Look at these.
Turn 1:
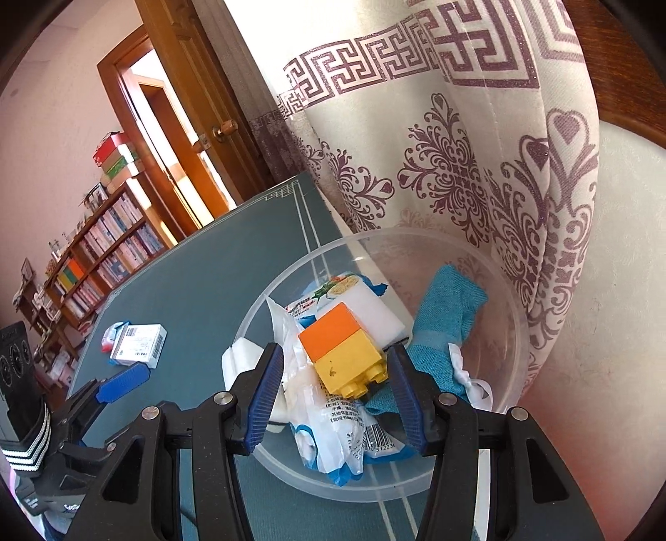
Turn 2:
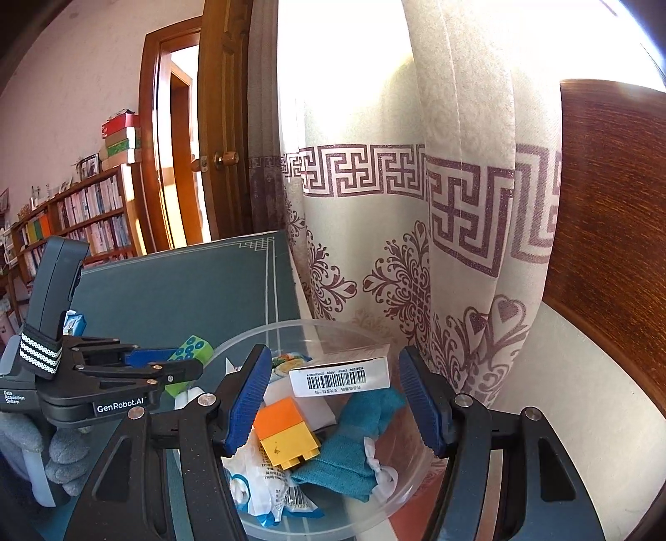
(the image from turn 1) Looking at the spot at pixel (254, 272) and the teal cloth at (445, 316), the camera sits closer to the teal cloth at (445, 316).
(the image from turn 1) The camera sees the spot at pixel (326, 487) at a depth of 10.3 centimeters.
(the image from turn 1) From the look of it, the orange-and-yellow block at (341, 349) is 12.4 centimeters from the camera.
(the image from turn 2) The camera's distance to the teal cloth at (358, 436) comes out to 16.0 centimeters.
